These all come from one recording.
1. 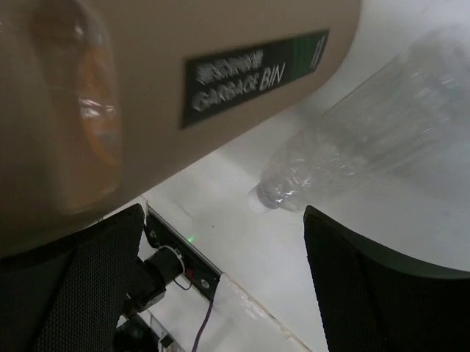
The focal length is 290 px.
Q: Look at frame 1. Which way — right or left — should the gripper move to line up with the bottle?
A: right
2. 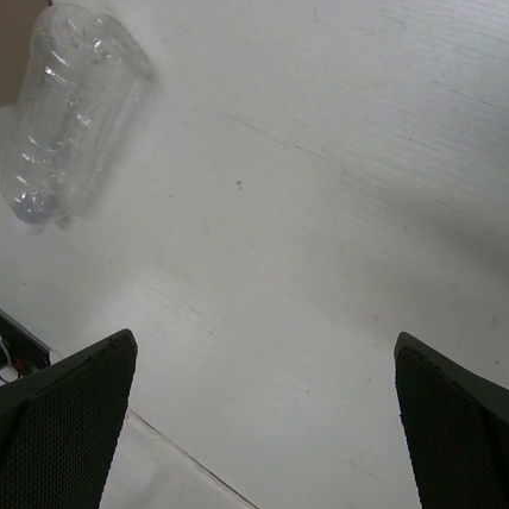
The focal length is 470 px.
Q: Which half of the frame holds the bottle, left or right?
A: left
